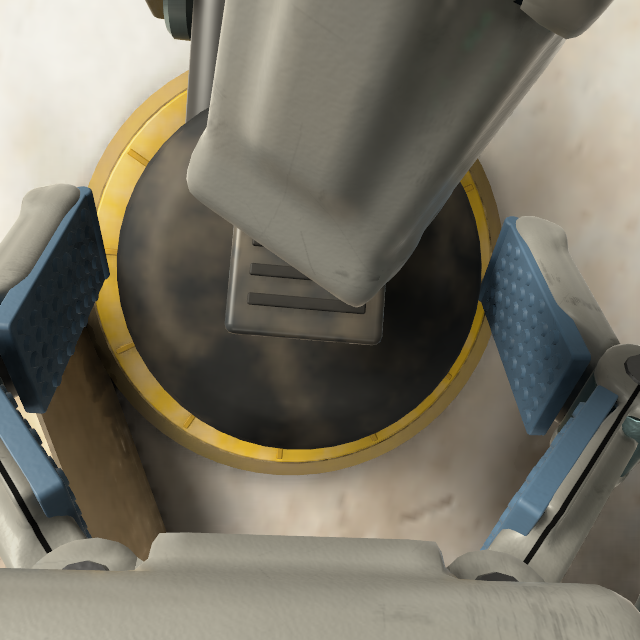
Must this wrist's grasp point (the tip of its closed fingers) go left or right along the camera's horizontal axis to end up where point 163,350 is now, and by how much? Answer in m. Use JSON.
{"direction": "left", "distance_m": 0.028}

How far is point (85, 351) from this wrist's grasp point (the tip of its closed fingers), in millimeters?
96

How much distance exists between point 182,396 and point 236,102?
82mm

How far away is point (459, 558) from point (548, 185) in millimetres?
172

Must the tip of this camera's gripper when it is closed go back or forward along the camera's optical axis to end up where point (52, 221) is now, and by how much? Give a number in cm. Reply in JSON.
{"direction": "back", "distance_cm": 2.2}

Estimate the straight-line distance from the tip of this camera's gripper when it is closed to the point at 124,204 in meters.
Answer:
0.076

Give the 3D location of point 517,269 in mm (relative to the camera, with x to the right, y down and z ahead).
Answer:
(42, -11, 122)

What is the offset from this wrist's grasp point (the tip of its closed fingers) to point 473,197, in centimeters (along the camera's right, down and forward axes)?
(5.5, -2.3, 5.4)

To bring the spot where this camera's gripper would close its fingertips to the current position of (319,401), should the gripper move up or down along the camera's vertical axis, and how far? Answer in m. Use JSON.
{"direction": "down", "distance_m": 0.034}

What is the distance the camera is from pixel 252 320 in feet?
0.315

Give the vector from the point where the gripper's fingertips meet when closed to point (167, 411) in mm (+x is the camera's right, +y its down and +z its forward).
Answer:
(-46, 47, 54)

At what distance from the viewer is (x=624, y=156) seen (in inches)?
8.25

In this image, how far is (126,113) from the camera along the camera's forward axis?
0.644 feet

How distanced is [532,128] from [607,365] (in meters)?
0.136

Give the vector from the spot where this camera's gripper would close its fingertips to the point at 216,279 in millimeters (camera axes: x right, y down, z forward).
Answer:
(-16, 9, -21)

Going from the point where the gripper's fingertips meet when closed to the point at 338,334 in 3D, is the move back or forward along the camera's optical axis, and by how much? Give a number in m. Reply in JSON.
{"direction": "back", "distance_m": 0.038}

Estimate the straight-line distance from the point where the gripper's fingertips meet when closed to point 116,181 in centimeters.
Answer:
8.0

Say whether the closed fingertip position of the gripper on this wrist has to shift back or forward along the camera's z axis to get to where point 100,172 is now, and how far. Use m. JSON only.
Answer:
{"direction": "forward", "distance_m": 0.052}

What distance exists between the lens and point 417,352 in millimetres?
120

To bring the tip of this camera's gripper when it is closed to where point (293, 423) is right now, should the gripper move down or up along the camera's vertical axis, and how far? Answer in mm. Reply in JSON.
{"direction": "down", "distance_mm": 39}
